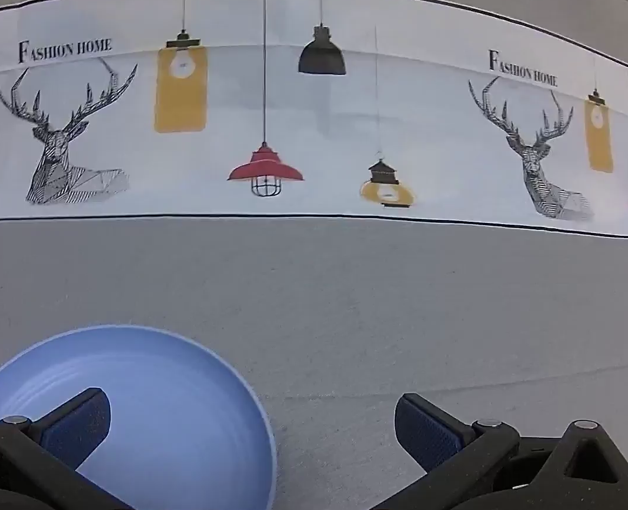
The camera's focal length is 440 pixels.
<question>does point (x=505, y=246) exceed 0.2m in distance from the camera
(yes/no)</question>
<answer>yes</answer>
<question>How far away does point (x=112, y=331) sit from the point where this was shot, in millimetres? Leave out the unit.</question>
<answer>270</answer>
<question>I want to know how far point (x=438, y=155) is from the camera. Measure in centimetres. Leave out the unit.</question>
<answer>53.2</answer>
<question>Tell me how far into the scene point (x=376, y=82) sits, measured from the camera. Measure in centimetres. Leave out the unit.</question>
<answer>51.5</answer>
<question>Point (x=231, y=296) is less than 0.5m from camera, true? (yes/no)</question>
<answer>yes</answer>
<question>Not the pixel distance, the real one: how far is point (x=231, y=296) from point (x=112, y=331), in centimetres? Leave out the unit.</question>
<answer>10.7</answer>
